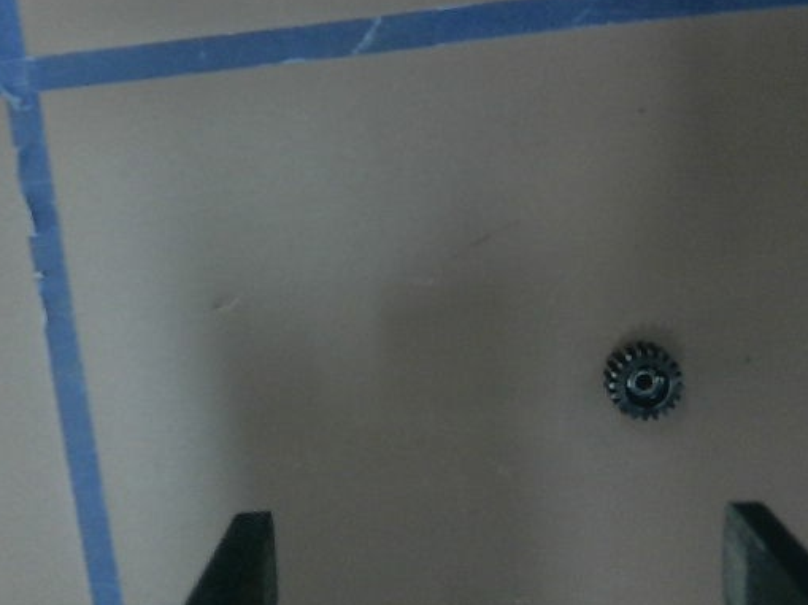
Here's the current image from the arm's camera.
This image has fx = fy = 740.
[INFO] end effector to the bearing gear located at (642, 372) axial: 6.3 centimeters
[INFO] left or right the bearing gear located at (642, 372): right
